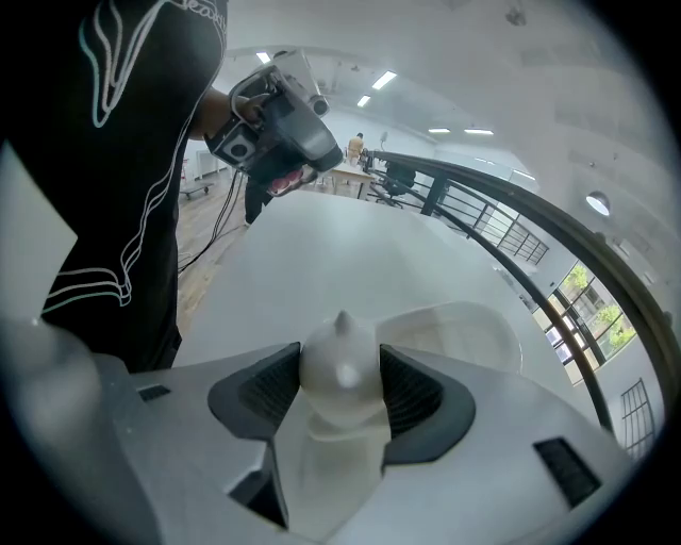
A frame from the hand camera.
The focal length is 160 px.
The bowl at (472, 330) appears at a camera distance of one hundred seventy-nine millimetres.
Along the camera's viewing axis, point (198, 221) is one thousand nine hundred twenty-three millimetres out.
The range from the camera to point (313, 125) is ninety-three millimetres.
